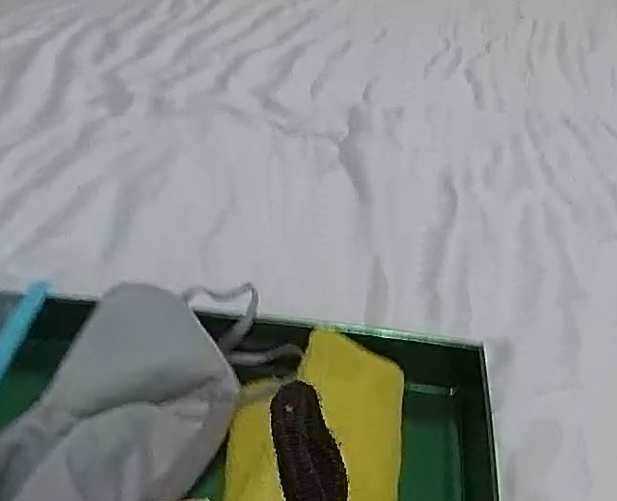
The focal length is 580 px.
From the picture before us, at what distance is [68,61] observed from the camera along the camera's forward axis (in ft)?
1.744

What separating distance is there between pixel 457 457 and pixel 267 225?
0.170 m

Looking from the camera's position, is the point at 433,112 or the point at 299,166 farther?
the point at 433,112

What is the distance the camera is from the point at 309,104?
0.471 meters

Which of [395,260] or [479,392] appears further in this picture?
[395,260]

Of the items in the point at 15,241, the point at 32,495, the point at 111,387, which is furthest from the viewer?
the point at 15,241

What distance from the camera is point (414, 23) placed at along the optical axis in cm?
68.4

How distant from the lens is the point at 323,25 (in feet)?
2.114

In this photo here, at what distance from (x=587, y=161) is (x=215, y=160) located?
303mm

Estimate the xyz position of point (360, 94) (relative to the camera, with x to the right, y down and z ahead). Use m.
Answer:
(0.044, -0.137, 0.499)

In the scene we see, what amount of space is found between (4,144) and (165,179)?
0.144m

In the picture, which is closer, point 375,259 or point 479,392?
point 479,392

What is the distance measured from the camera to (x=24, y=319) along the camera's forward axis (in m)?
0.240

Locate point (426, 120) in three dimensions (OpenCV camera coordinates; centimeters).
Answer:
(9.4, -10.9, 47.0)

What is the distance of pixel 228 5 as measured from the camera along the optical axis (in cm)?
69.3

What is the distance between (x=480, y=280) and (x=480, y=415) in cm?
10.7

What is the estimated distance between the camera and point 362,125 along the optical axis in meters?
0.451

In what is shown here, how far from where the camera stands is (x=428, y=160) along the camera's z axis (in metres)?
0.418

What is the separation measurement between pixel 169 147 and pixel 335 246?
0.150 metres

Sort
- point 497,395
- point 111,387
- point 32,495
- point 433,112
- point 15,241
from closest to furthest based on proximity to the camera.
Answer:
point 32,495, point 111,387, point 497,395, point 15,241, point 433,112

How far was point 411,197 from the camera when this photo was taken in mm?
376

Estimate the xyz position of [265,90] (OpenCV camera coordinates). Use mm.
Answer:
(-35, -137, 487)

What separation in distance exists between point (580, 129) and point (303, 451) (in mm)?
508
